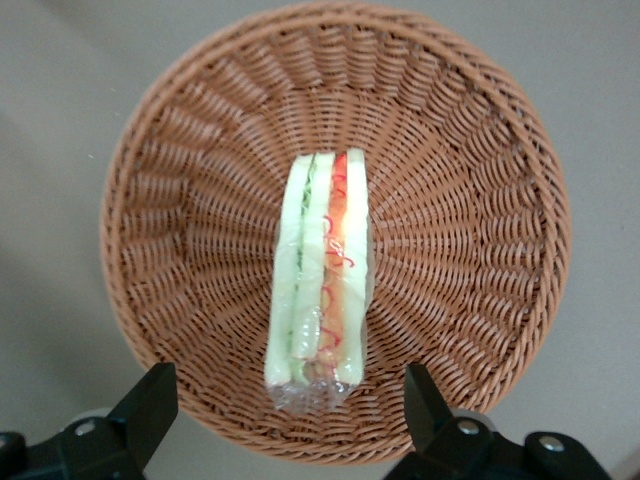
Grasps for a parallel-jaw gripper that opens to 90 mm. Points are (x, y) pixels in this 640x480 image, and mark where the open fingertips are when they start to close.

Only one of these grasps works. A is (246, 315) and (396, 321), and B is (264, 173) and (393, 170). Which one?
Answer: A

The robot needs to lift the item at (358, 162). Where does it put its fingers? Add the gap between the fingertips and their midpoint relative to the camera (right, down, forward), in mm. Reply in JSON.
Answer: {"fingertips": [[255, 269], [394, 269]], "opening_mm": 74, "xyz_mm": [1, 13, 207]}

